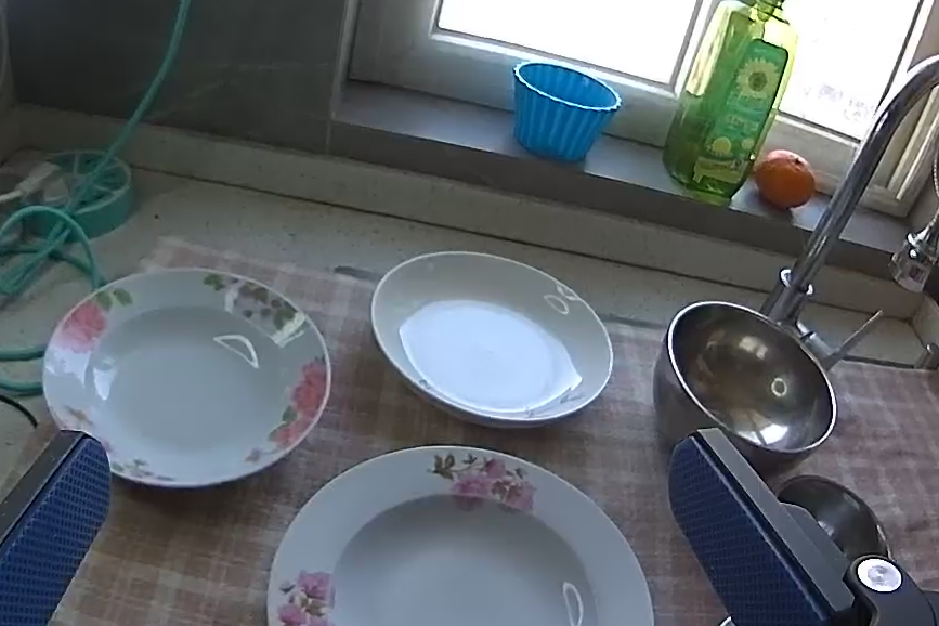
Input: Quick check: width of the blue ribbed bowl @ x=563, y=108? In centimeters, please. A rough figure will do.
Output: about 9 centimeters
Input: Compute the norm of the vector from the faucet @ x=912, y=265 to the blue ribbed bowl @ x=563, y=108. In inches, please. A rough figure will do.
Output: about 16 inches
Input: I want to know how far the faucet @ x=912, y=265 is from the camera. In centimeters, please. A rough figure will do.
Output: about 53 centimeters
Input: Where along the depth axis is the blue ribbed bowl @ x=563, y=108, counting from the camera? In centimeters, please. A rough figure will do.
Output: about 61 centimeters
